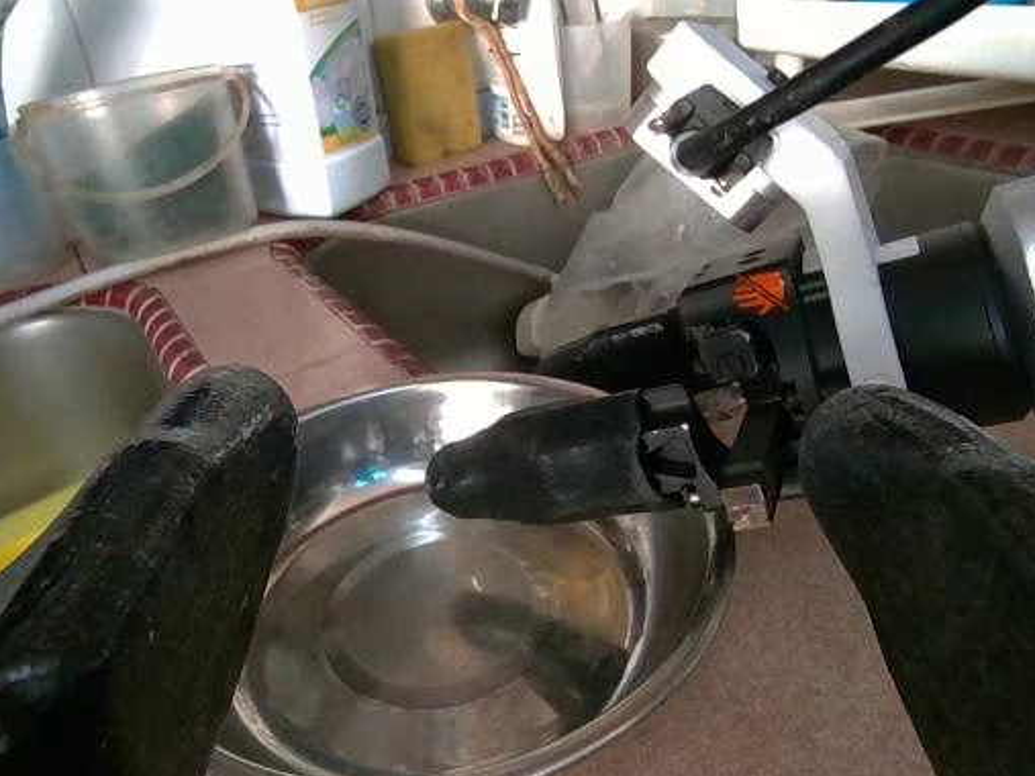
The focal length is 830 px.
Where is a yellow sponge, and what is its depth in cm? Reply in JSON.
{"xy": [427, 70], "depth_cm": 57.5}
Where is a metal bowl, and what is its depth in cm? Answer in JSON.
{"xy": [439, 660], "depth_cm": 19.9}
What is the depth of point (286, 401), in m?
0.099
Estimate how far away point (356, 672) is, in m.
0.200
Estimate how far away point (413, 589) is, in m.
0.220
